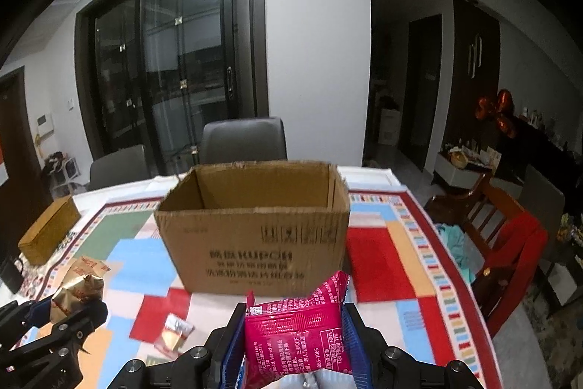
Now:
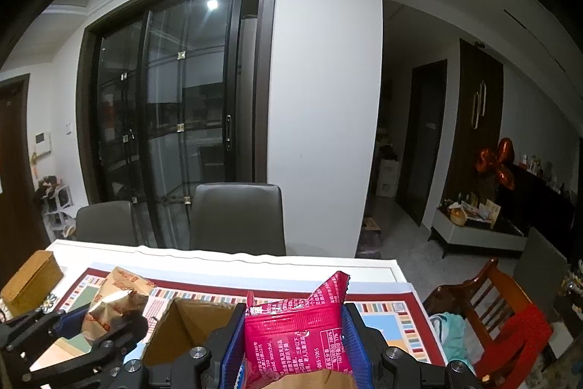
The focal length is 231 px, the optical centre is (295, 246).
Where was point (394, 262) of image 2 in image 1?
[389, 171]
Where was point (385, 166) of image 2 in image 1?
[386, 115]
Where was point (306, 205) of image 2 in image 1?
[308, 144]
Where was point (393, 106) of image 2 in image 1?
[391, 59]
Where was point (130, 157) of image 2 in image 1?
[135, 122]
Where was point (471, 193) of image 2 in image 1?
[472, 139]
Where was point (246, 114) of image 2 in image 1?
[245, 67]
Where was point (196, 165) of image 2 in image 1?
[200, 121]
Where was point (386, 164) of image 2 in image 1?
[387, 114]
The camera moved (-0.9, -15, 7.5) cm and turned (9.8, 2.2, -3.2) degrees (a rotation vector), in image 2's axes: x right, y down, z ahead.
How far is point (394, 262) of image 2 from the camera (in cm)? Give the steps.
In image 1: (389, 171)
Lens distortion: too large to triangulate
Estimated depth ~ 65.0 cm
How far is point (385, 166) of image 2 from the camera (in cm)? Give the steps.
In image 1: (386, 115)
Lens distortion: too large to triangulate
Estimated depth ~ 310.5 cm
